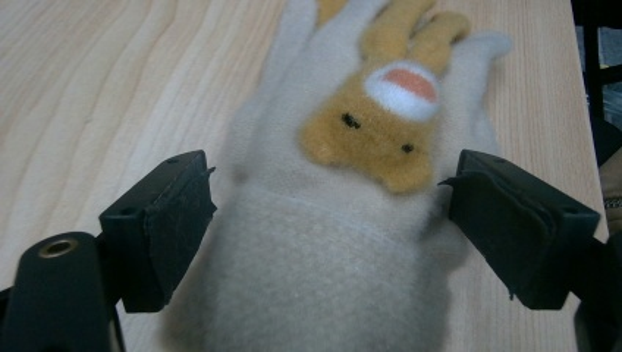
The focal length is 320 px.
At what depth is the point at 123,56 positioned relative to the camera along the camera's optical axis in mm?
157

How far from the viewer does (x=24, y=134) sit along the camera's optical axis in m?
0.134

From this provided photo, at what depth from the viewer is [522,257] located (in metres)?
0.071

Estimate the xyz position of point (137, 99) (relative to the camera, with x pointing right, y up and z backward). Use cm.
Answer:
(-8.0, 3.5, -14.6)

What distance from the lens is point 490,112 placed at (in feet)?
0.522

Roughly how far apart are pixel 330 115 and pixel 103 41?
0.141 metres

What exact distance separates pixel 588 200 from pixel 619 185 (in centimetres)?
6.9

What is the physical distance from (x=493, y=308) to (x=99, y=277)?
0.417ft

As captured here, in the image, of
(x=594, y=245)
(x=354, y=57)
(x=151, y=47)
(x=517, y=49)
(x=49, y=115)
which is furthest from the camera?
(x=517, y=49)

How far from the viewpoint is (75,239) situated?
0.067 m

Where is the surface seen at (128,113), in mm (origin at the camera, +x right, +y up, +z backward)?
(-82, 28, -142)

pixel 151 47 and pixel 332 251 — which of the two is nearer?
pixel 332 251

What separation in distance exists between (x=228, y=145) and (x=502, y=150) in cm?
12.7

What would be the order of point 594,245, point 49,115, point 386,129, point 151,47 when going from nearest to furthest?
1. point 594,245
2. point 386,129
3. point 49,115
4. point 151,47

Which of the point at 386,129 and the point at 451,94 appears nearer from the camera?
the point at 386,129

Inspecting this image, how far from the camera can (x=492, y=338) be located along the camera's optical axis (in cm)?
11.4

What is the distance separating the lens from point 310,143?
3.67 inches

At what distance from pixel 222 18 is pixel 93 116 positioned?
0.084m

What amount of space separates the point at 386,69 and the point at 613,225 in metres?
0.168

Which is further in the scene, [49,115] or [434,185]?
[49,115]

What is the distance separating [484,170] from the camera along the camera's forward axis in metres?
0.083

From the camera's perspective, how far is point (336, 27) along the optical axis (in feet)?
0.436

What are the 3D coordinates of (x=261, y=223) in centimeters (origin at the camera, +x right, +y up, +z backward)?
(-1.3, -1.3, -8.7)
